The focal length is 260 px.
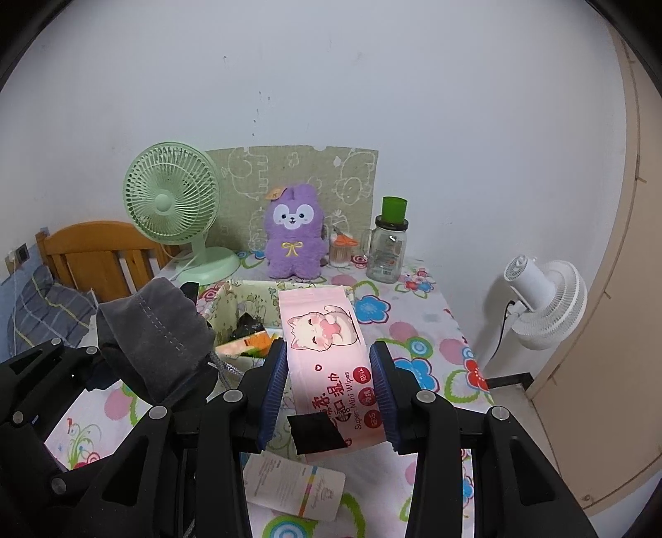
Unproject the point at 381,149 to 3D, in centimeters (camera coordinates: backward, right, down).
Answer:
(-54.4, 12.5, -32.1)

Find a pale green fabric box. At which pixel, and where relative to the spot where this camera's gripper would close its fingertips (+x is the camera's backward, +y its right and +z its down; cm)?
(232, 302), offset (-24.6, -15.1, -0.7)

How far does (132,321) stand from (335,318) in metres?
0.105

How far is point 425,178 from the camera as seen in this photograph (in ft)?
1.889

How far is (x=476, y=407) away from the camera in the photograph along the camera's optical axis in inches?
11.61

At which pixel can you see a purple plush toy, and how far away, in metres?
(292, 232), 0.540 metres

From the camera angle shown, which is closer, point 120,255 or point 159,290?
point 159,290

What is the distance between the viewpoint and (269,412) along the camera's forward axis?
77mm

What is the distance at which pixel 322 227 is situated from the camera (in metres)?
0.641

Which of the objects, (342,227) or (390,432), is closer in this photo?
(390,432)

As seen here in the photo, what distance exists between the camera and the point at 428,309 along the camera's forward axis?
49.4 cm

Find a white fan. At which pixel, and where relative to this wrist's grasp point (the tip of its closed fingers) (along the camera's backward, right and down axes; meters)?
(546, 298), offset (-0.387, 0.604, 0.006)

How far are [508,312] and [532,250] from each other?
0.880 feet

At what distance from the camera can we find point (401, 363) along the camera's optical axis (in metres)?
0.374

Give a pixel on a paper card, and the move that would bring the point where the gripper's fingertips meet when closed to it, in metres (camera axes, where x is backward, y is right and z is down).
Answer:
(294, 484), offset (-0.076, -0.038, 0.175)

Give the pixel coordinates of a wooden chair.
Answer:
(95, 257)

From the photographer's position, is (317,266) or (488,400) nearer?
(488,400)

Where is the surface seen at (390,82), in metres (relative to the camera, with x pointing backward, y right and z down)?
(-0.448, 0.144, -0.469)

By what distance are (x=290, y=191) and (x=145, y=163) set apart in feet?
1.114

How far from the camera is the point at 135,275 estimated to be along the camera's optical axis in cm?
69.6

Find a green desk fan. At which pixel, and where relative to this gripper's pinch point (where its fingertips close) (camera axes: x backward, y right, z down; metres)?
[174, 207], offset (-0.265, -0.287, -0.177)

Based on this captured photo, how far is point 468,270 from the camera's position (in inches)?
27.88

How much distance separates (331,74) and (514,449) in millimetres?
663
